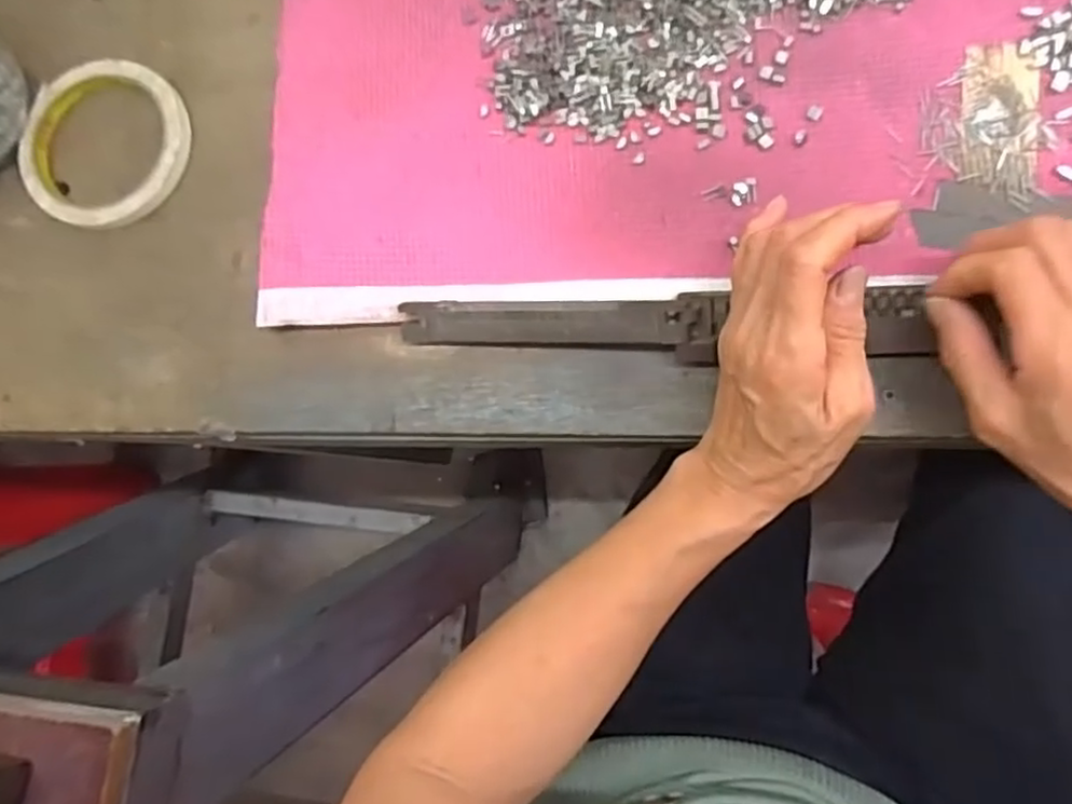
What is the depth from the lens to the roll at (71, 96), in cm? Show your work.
Opposite edges: (18, 144), (191, 143)
Real size across the view ≈ 10.0 cm
Apparent size = √((191 - 18)² + (144 - 143)²) = 173 px
Focal length ≈ 750 px
Depth = focal length × real size / apparent size = 750 × 10.0 / 173 = 43.4 cm
